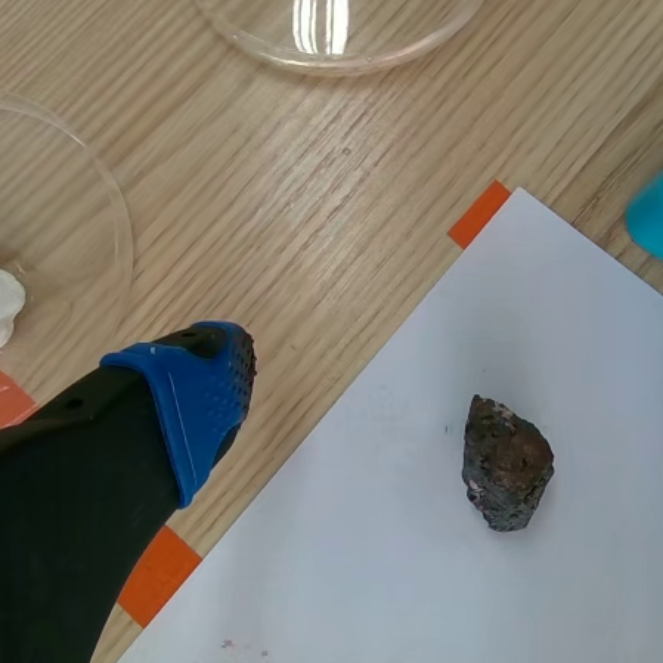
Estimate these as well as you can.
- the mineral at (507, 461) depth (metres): 0.117
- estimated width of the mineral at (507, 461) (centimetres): 1.9
